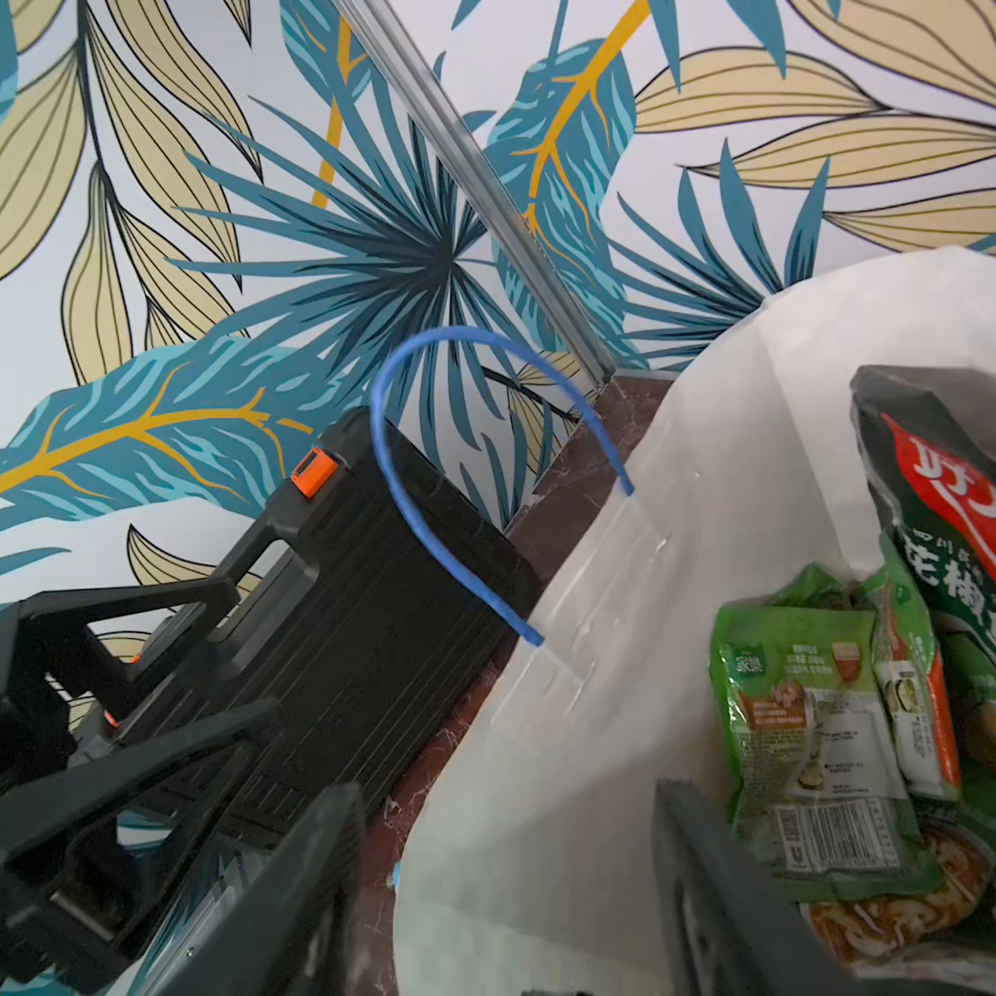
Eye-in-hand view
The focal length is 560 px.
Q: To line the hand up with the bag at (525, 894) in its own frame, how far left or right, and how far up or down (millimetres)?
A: Go 9 millimetres to the right and 173 millimetres down.
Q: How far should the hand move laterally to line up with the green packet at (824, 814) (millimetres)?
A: Looks like 180 millimetres to the right.
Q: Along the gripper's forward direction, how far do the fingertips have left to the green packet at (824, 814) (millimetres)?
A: Looks like 145 millimetres.
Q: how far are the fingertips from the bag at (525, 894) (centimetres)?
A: Roughly 19.3 centimetres.
